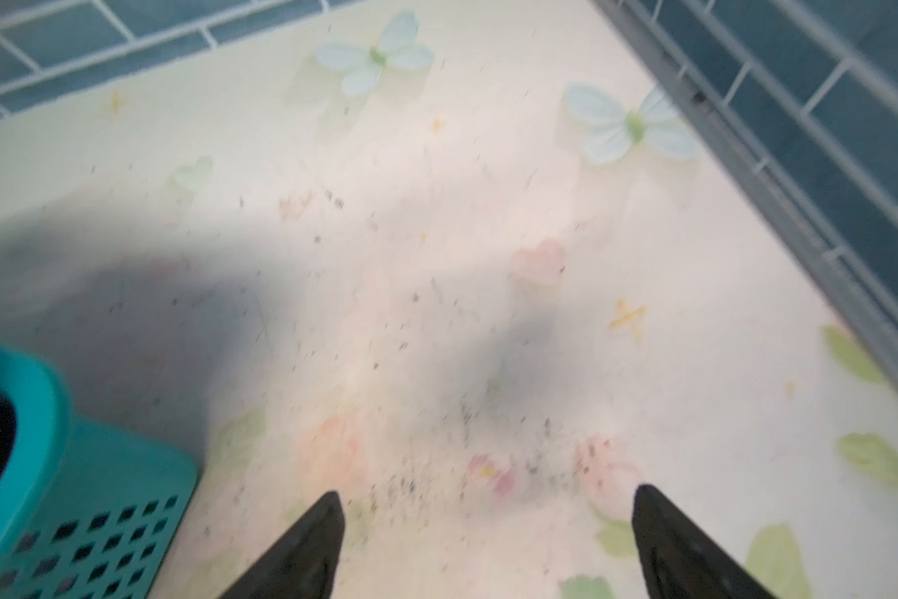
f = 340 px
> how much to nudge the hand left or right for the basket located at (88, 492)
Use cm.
left 16
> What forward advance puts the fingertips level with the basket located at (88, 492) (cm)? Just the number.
3
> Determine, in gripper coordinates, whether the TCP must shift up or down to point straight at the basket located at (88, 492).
down
